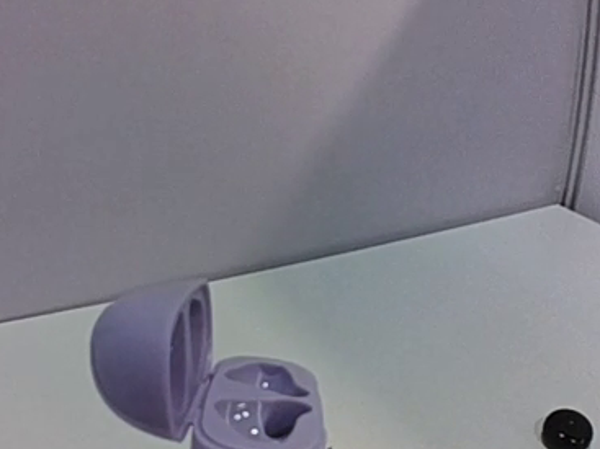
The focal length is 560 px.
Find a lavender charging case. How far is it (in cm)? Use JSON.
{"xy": [252, 408], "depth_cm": 8.5}
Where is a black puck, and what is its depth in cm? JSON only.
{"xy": [568, 431], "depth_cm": 41.9}
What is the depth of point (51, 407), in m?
0.49
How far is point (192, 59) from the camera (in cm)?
59.9
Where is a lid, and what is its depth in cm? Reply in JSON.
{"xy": [151, 338], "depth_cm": 8.0}
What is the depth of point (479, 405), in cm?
48.2
